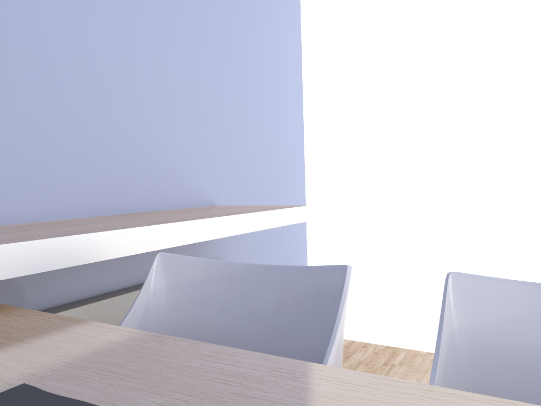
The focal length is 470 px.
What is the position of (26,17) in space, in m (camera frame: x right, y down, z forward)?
(-0.69, -0.53, 1.33)

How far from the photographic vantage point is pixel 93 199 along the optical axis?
5.01 ft

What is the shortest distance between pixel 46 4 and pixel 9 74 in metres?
0.26

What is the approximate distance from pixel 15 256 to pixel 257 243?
5.24 feet

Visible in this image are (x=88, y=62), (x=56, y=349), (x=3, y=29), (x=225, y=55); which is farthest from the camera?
(x=225, y=55)

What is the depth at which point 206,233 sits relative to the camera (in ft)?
4.25

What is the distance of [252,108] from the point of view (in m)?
2.34

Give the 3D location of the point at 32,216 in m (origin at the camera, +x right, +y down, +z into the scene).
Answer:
(-0.68, 0.04, 1.35)

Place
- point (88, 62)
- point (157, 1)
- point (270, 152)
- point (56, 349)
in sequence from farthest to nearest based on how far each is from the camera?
point (270, 152)
point (157, 1)
point (88, 62)
point (56, 349)

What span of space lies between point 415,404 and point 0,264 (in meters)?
0.71

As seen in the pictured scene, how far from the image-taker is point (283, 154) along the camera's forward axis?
8.58 ft

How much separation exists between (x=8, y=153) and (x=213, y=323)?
79 cm

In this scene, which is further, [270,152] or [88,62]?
[270,152]

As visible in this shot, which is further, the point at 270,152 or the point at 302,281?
the point at 270,152

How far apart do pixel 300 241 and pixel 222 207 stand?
38.8 inches

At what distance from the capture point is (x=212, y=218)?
1.32 metres

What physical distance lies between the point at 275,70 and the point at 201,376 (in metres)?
2.22

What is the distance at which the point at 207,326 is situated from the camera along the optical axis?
960mm

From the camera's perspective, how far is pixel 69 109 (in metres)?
1.45

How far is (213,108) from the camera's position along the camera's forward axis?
2.07 metres

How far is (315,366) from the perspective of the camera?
0.54 m

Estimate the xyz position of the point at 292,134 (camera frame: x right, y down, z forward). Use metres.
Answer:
(0.13, -0.40, 2.71)
